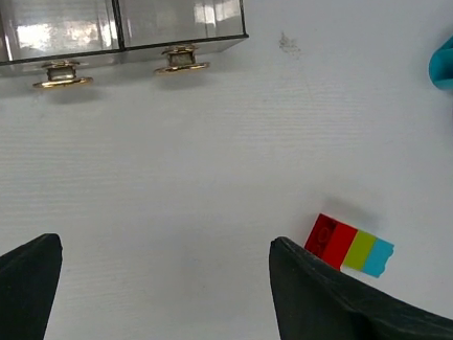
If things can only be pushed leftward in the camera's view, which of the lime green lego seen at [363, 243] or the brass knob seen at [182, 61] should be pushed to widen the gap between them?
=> The brass knob
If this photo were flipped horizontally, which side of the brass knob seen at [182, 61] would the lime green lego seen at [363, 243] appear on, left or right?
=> Left
